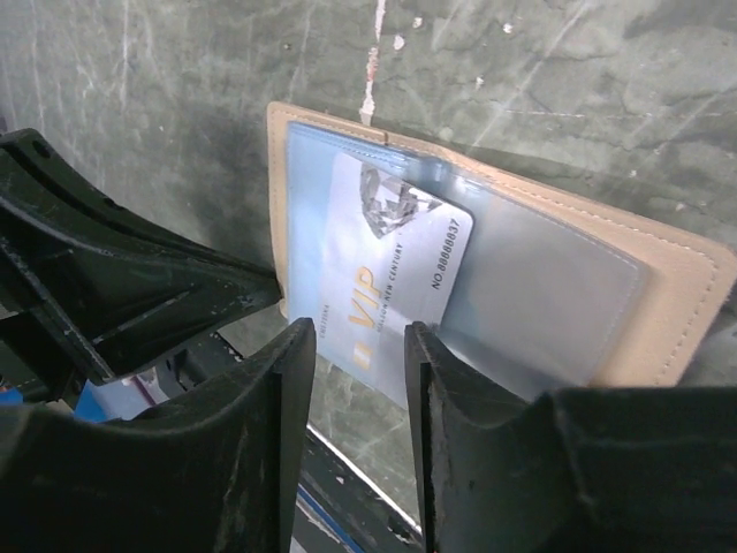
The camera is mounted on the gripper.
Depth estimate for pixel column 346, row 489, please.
9.8 inches
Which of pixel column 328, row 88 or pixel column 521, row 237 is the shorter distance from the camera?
pixel column 521, row 237
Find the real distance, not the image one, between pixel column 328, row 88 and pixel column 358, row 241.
2.2 inches
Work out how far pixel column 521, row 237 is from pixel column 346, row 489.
7.4 inches
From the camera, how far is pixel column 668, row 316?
4.1 inches
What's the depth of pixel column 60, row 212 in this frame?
6.5 inches
